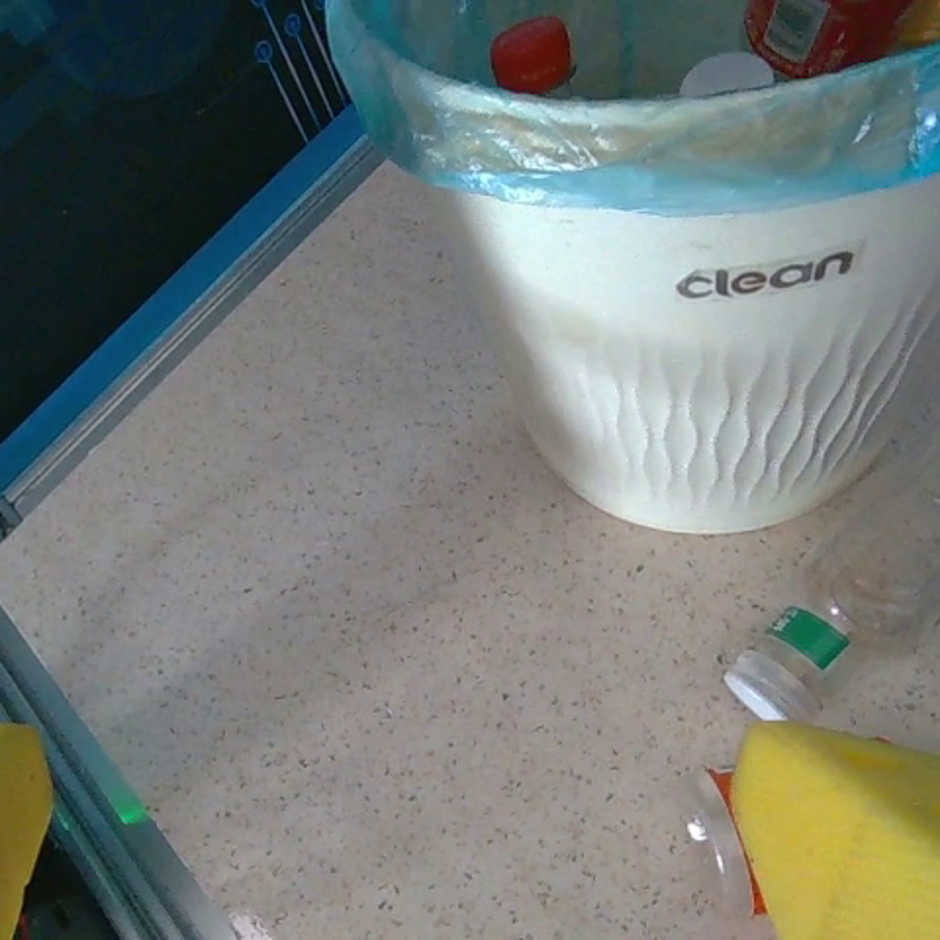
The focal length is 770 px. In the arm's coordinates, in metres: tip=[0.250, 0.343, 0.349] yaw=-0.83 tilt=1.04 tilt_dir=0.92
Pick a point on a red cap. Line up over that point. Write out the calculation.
Red cap: at (533, 53)
Spot straight below the gripper: (595, 902)
Gap right in the picture ≈ 0.036 m (as if seen from straight overhead; perspective puts the point's pixel left of the landing spot)
Gap up in the picture ≈ 0.275 m
Picture right, in the arm's axes = (cos(yaw), sin(yaw)) = (cos(-0.83), sin(-0.83)) = (0.675, -0.738)
Picture up, in the arm's axes = (-sin(yaw), cos(yaw)) = (0.738, 0.675)
Move = gap right × picture right + gap up × picture up = 0.036 × (0.675, -0.738) + 0.275 × (0.738, 0.675) = (0.227, 0.159) m
New position = tip + move = (0.250, 0.343) + (0.227, 0.159) = (0.477, 0.502) m
Length of the move = √(0.227² + 0.159²) = 0.277 m
Lined up to begin with (within 0.02 m)? 0.277 ≥ 0.02, so no
